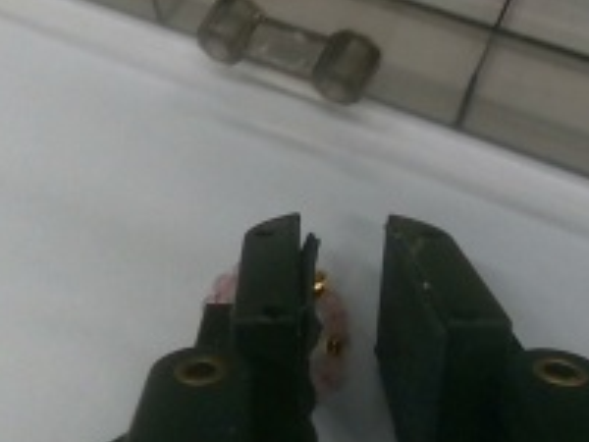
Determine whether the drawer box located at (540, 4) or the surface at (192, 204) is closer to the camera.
The surface at (192, 204), by the look of it.

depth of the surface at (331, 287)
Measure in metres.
Depth: 0.119 metres.

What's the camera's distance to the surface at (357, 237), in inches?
It's roughly 4.9 inches from the lens.

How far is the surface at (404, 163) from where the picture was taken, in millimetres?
I'd say 132 millimetres.

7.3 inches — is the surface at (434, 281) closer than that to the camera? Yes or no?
Yes.

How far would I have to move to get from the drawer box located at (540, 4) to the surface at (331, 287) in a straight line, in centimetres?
Roughly 8.6 centimetres in a straight line.

